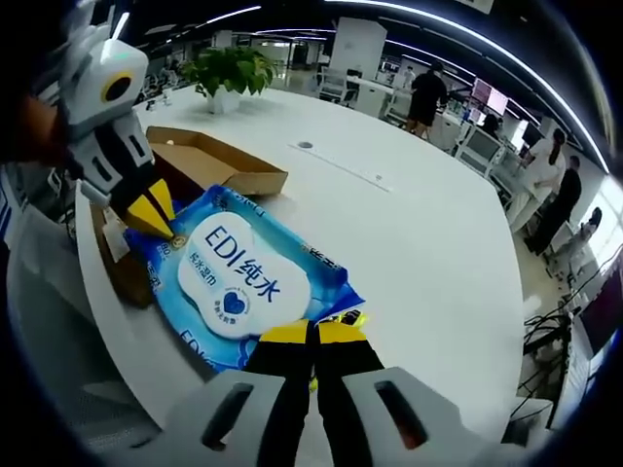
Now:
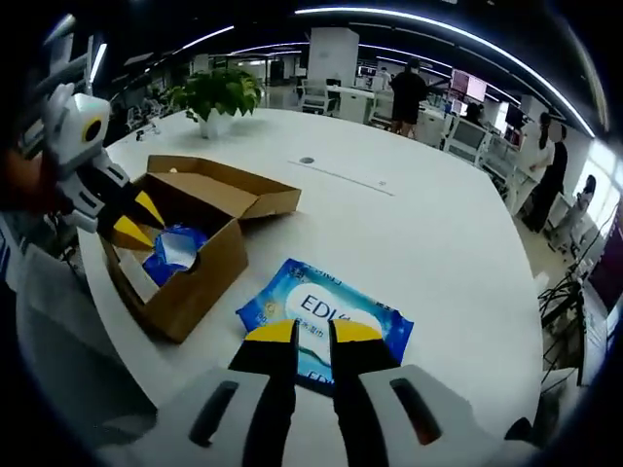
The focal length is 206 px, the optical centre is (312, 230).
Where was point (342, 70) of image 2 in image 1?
[365, 63]
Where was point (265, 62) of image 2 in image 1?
[289, 45]
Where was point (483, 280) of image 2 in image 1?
[468, 296]
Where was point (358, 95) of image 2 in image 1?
[377, 89]
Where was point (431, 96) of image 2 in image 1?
[452, 102]
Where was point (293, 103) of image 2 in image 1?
[312, 89]
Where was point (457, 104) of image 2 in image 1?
[475, 113]
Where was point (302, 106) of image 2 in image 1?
[319, 93]
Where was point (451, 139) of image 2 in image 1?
[464, 146]
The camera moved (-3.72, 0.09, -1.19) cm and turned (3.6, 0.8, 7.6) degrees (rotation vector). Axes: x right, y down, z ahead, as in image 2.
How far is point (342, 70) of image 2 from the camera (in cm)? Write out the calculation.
Match in image 1: (365, 63)
Lens distortion: too large to triangulate
Depth by eye ≈ 414.0 cm
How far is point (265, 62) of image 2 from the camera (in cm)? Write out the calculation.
Match in image 1: (289, 45)
Lens distortion: too large to triangulate
Depth by eye ≈ 437.1 cm
